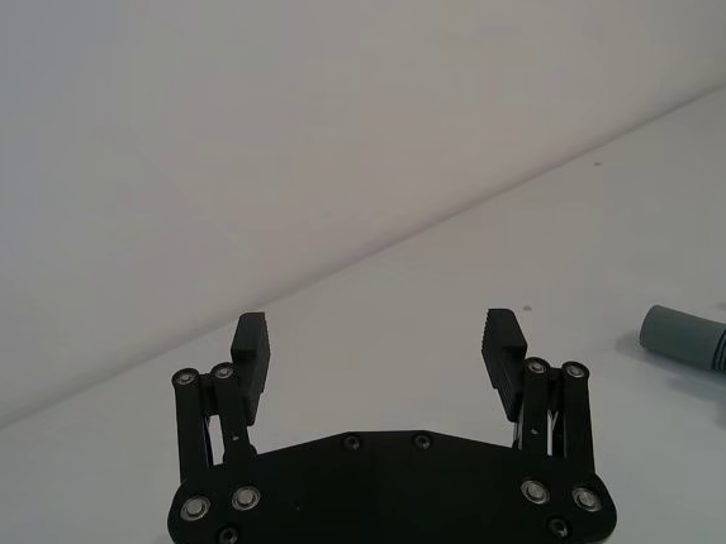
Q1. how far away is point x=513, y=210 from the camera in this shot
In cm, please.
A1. 46.4 centimeters

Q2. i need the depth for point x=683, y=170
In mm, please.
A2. 500 millimeters

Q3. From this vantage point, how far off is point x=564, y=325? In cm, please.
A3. 32.2 centimeters

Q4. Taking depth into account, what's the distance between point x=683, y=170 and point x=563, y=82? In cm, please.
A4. 15.0 centimeters

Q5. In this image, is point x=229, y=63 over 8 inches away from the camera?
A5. yes

